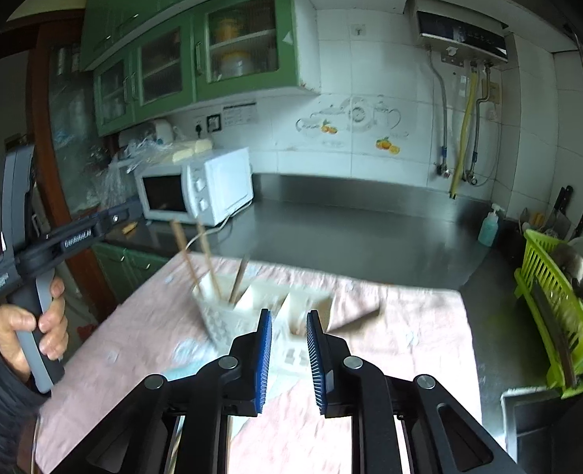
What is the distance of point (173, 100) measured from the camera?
0.72 metres

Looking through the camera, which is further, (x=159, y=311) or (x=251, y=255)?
(x=251, y=255)

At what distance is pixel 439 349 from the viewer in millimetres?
353

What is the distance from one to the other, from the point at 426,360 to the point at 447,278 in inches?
12.12

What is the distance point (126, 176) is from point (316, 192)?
3.156 ft

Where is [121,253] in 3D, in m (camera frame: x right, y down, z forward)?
(-0.742, 0.058, 0.874)

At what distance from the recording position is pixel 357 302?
48.7 centimetres

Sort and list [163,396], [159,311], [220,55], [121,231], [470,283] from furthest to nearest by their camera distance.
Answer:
[121,231] > [220,55] > [470,283] > [159,311] > [163,396]

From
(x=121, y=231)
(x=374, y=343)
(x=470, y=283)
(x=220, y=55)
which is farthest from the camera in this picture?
(x=121, y=231)

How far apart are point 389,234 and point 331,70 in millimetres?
677

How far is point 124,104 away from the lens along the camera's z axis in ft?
2.63

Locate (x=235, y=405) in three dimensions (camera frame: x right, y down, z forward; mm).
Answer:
(-17, 52, 60)

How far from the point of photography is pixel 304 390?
1.043ft

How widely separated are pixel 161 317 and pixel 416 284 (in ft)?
2.00

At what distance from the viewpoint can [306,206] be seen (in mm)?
1022

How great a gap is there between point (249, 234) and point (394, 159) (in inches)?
25.29

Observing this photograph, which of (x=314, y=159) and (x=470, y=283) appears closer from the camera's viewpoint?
(x=470, y=283)

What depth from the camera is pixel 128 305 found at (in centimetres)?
48.2

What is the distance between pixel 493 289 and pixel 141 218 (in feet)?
4.64

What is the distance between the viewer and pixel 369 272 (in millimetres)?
604

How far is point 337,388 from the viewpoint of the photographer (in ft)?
0.22

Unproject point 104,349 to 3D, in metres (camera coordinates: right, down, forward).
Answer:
(-0.394, 0.227, 0.355)

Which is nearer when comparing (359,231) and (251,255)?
(251,255)
